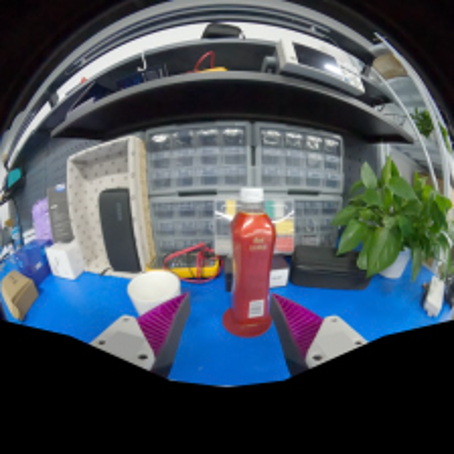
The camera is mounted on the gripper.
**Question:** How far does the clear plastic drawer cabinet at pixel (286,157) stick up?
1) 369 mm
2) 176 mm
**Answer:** 1) 369 mm

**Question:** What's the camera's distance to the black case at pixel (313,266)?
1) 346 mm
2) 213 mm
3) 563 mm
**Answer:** 1) 346 mm

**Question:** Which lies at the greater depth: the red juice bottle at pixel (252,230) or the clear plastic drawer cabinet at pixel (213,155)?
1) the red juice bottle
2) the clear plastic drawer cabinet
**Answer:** 2) the clear plastic drawer cabinet

